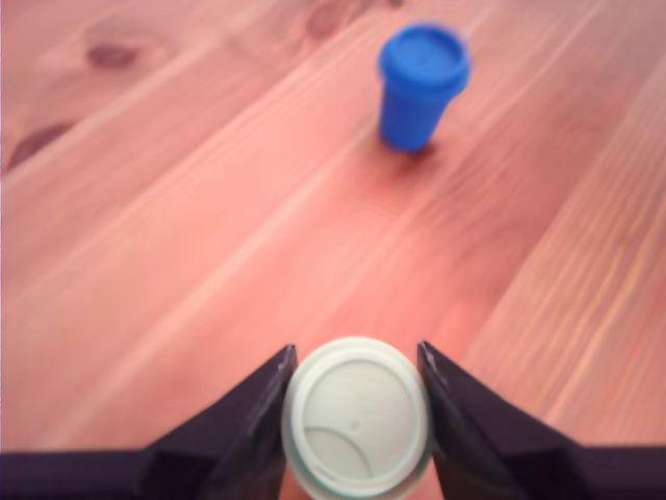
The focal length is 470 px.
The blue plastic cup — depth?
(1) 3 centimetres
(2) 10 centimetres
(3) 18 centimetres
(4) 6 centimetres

3

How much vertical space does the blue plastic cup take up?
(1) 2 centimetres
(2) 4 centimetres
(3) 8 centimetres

2

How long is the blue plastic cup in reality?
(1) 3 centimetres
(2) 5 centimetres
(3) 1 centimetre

2

